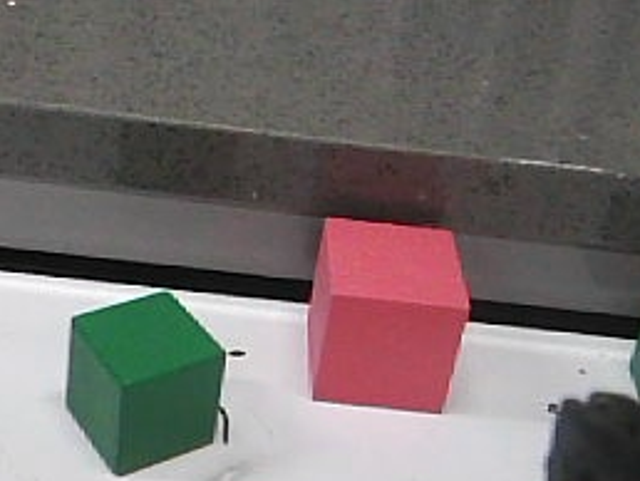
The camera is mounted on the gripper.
The spot at (589, 11) has a depth from the camera of 729 mm.
The spot at (549, 184) lies at a distance from the spot at (75, 159) of about 218 mm.
The spot at (591, 308) appears at a camera distance of 610 mm.
The distance from the camera to the spot at (303, 335) comes out to 585 mm.
From where the picture was taken, the spot at (549, 184) is about 569 mm away.
